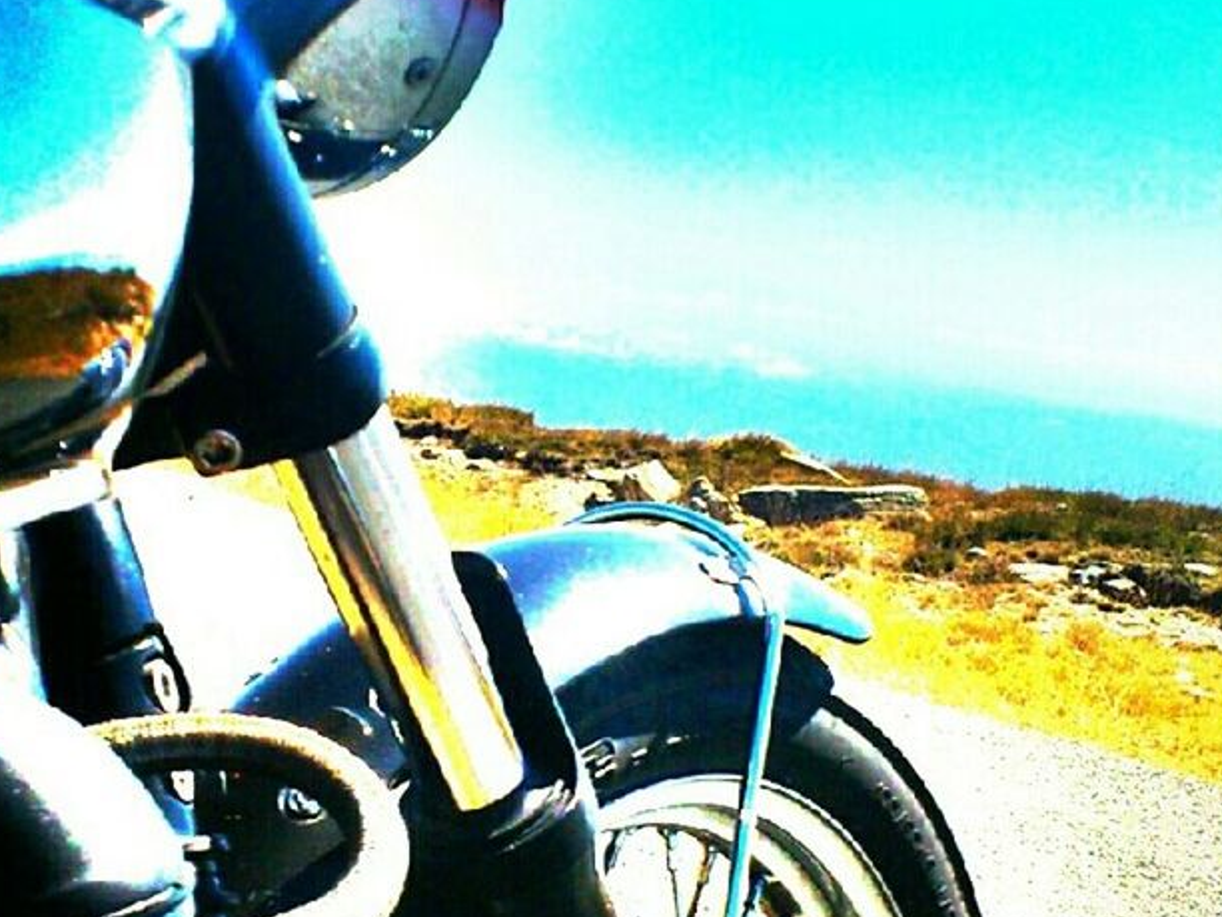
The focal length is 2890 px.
(1) Is the breadth of the chrome fork tube smaller than 0.086 ft?
Solution: no
